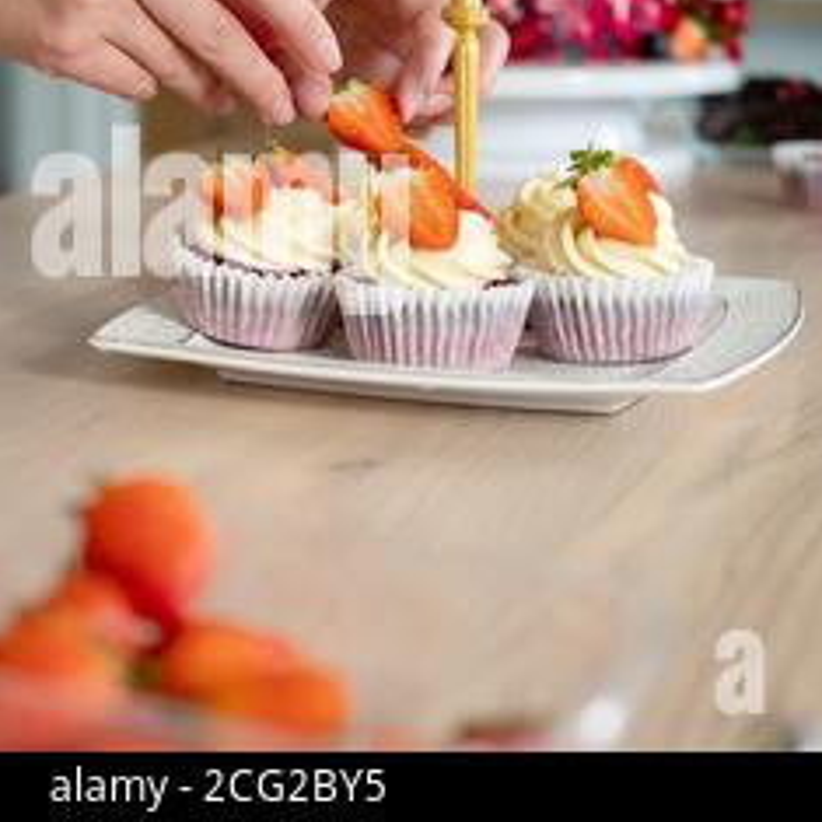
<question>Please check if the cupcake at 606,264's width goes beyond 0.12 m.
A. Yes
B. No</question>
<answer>B</answer>
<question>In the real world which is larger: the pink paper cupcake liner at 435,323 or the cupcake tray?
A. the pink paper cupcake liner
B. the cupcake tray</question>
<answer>B</answer>
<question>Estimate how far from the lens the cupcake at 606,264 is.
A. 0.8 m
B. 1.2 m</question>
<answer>B</answer>
